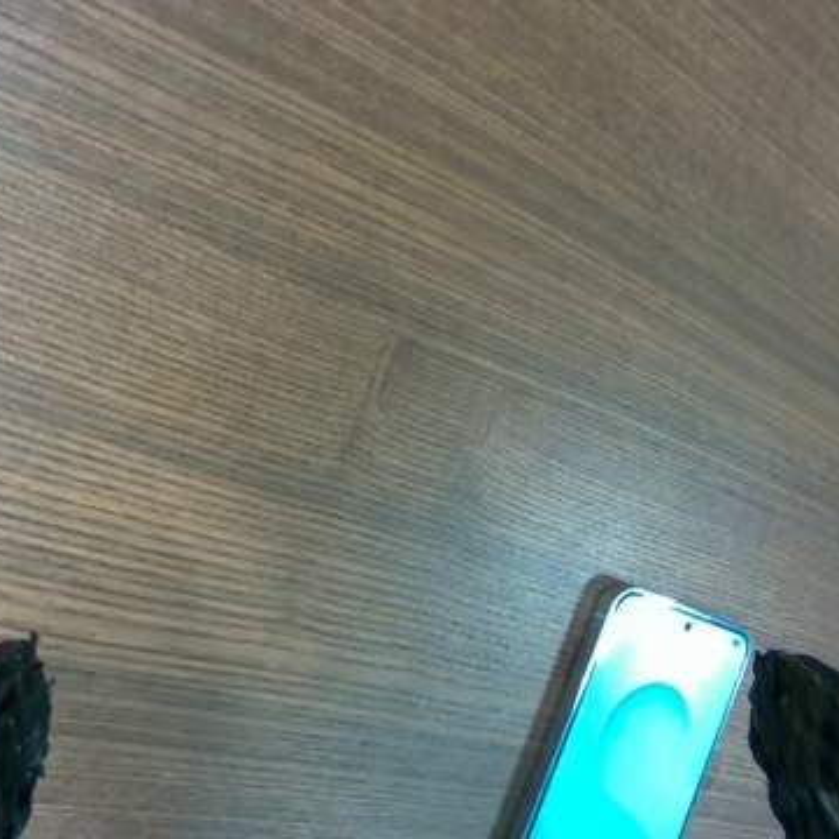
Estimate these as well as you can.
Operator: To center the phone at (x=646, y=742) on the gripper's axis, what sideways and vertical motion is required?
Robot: 8cm right, then 13cm down
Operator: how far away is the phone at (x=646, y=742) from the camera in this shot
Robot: around 25cm
